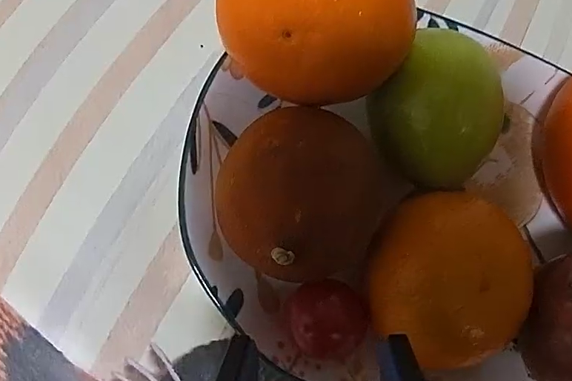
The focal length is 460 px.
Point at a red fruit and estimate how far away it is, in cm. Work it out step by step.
Position in the image: (327, 319)
Opposite edges: (282, 329), (369, 318)
Size in pixels = √((369 − 282)² + (329 − 318)²) = 88 px
Real size ≈ 2.9 cm
Depth = focal length × real size ÷ size in pixels = 460 × 2.9 ÷ 88 = 15.2 cm
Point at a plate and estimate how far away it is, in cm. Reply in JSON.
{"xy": [194, 200], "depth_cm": 14.7}
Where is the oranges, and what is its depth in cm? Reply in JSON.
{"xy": [450, 282], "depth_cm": 13.3}
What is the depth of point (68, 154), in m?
0.164
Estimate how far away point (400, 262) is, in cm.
13.8
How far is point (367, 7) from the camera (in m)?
0.116
